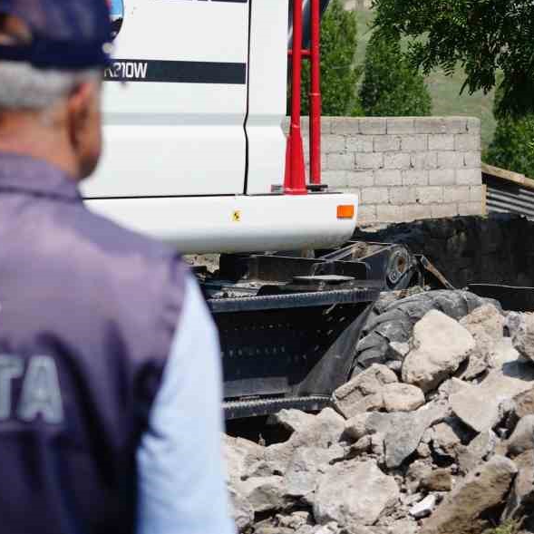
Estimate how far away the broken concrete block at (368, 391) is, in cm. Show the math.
Edges: (340, 413), (392, 369)
Real size ≈ 28.8 cm
Size in the image = √((392 − 340)² + (413 − 369)²) = 68 px
Focal length ≈ 1580 px
Depth = focal length × real size ÷ size in the image = 1580 × 28.8 ÷ 68 = 669.2 cm
